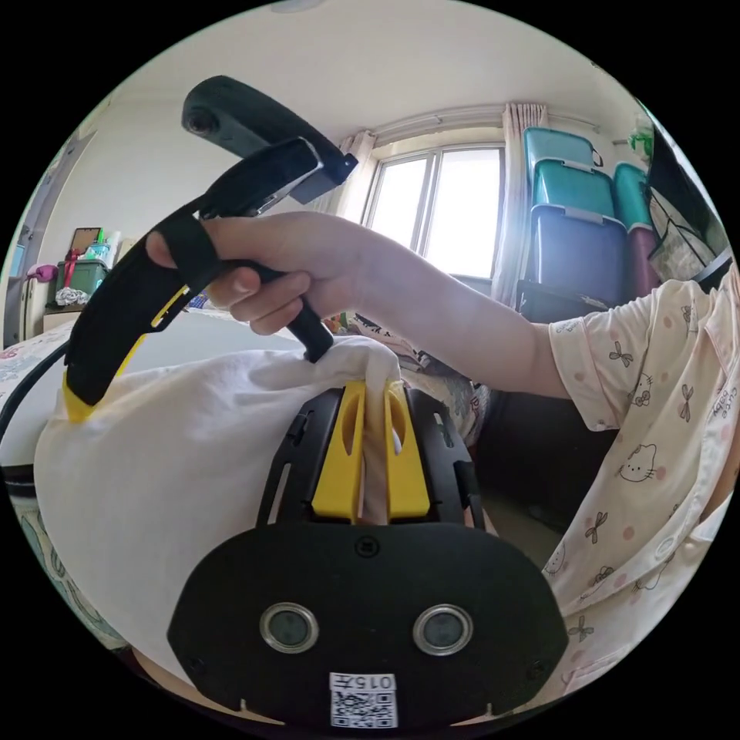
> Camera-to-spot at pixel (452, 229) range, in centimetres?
Approximately 180 cm
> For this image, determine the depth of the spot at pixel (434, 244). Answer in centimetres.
Approximately 193 cm
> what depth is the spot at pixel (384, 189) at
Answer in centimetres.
Approximately 219 cm
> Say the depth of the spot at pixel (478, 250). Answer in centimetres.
Approximately 168 cm
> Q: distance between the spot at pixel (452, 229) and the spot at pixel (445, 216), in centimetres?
Approximately 18 cm
